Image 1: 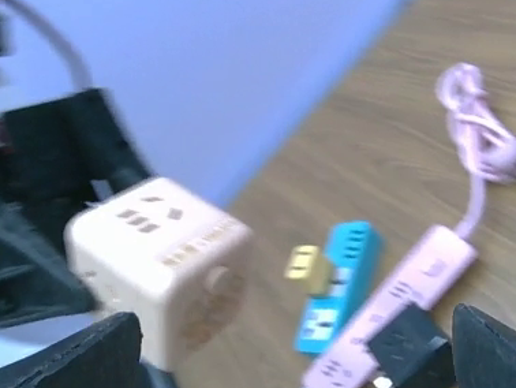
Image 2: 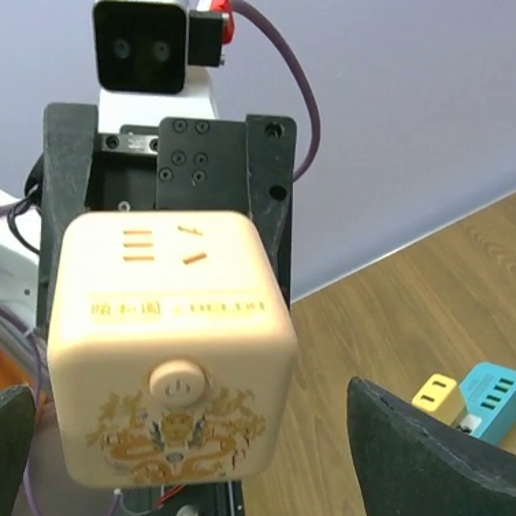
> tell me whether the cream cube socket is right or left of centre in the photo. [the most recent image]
left
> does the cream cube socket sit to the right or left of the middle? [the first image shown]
left
